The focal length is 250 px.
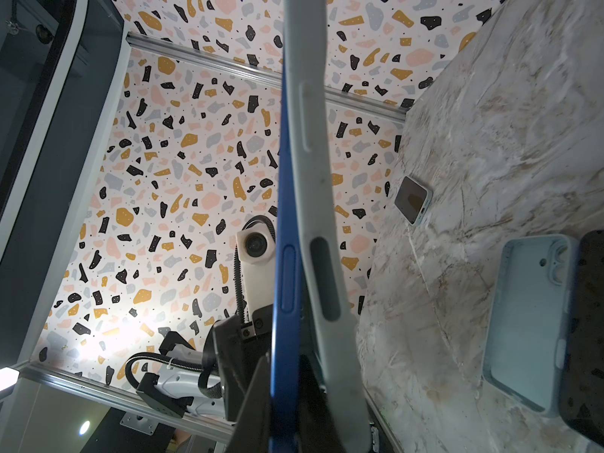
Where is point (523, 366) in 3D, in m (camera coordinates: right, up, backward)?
(0.212, -0.126, -0.262)

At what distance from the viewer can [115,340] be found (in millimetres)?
762

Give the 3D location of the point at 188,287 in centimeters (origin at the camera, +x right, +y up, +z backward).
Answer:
(-36.6, -18.4, -79.5)

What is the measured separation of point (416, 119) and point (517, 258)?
513mm

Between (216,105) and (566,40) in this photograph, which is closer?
(566,40)

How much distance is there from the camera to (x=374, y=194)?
0.841 metres

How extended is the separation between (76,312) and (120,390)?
0.889 ft

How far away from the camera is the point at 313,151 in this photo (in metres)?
0.064

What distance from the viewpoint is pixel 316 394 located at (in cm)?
7.3

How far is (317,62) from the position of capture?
0.215ft

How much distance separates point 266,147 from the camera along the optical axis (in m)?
0.846

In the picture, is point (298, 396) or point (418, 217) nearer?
point (298, 396)

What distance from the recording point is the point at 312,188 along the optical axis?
64 millimetres

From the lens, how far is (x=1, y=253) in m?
1.531

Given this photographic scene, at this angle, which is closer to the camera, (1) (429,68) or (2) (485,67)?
(2) (485,67)

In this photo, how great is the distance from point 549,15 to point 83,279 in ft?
3.936

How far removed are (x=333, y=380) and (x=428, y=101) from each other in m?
0.748
